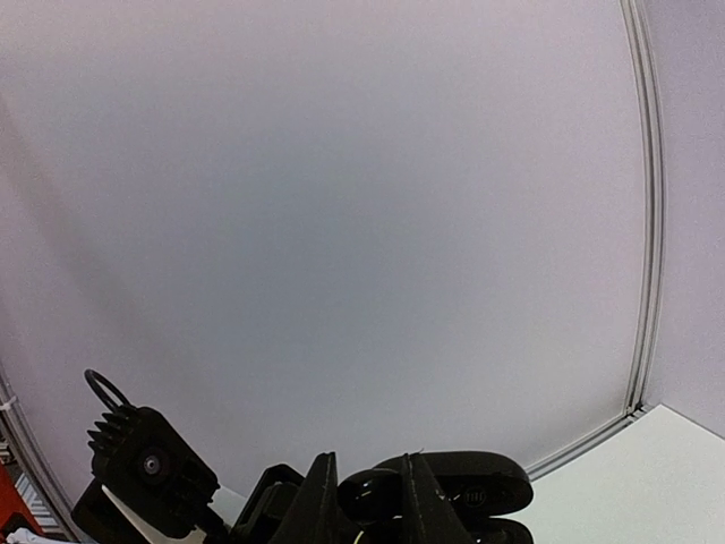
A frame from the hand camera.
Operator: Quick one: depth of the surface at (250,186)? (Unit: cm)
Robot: approx. 38.2 cm
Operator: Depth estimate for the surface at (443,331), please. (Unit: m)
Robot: approx. 0.481 m
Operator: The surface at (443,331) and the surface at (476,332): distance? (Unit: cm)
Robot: approx. 5.1 cm
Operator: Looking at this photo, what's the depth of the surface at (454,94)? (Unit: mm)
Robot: approx. 419 mm
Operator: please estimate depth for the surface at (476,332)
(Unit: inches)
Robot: approx. 19.5 in
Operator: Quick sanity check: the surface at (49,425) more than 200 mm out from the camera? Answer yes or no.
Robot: yes
